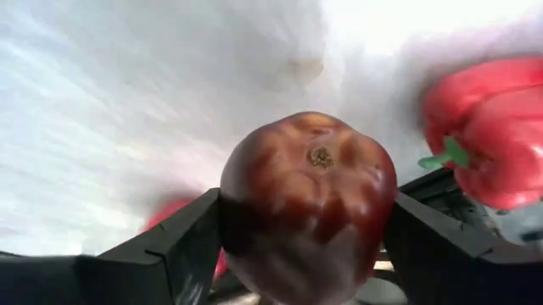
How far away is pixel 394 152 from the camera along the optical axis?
0.669 ft

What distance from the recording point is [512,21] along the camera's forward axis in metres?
0.137

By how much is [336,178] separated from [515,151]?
3.80 inches

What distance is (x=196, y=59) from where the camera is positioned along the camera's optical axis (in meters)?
0.139

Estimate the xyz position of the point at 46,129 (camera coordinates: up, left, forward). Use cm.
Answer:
(1.6, 13.9, 16.6)

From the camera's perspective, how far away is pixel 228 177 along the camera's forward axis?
0.299 ft

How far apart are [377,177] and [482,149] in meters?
0.083

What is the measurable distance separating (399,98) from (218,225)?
132 mm

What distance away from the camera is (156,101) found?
0.156 meters

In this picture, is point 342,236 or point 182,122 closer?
point 342,236

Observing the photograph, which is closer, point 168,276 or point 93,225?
point 168,276

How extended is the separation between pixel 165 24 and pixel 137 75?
0.110 ft

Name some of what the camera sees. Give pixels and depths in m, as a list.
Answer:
- dark red round fruit [307,203]: 0.075 m
- red pepper [487,127]: 0.123 m

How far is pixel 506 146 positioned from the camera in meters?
0.121

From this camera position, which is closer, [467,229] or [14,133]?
[467,229]

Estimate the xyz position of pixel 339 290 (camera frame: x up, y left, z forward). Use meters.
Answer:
(-0.041, -0.020, 0.084)

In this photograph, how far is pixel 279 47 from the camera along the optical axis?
0.137 m

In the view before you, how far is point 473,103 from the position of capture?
13.3 cm
